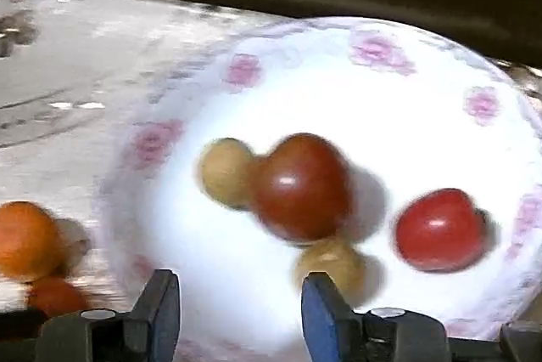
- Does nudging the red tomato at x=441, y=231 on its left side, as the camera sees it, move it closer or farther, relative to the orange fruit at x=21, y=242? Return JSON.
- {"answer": "farther"}
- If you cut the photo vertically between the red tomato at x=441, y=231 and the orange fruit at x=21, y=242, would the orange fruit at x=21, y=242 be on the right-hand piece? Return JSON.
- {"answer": "no"}
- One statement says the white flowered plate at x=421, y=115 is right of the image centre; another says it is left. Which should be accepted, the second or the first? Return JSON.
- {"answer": "the first"}
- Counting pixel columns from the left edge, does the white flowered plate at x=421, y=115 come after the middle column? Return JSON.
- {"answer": "yes"}
